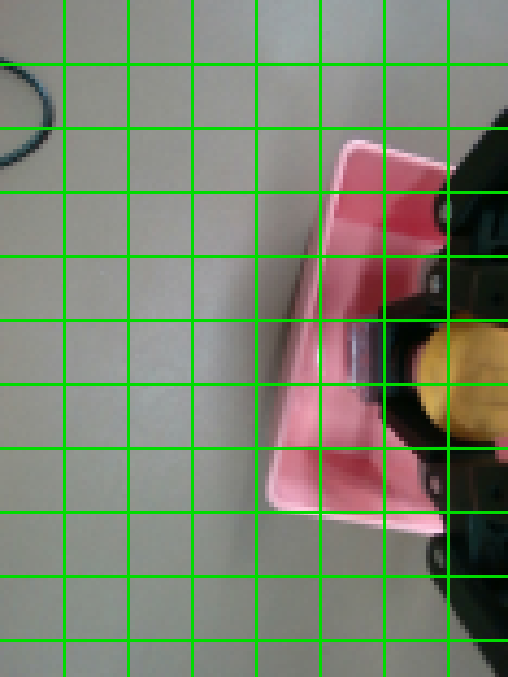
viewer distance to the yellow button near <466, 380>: 118 mm
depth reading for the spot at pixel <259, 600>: 225 mm
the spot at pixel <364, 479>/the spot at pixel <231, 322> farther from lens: the spot at pixel <231, 322>
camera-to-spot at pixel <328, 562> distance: 228 mm
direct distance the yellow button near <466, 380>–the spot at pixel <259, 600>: 181 mm
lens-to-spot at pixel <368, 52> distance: 228 mm
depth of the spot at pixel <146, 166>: 218 mm
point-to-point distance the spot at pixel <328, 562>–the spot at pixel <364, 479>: 70 mm
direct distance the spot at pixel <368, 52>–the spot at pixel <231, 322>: 170 mm
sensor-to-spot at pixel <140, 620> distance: 220 mm
